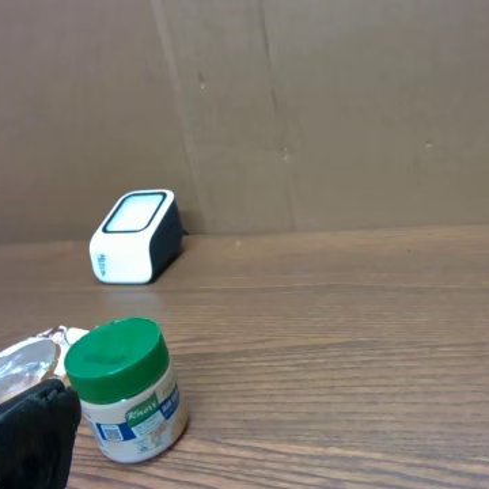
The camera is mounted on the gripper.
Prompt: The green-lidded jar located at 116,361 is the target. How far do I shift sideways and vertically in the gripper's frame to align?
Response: Left 12.5 centimetres / down 12.1 centimetres

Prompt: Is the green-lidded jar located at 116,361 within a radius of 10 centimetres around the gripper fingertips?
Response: No

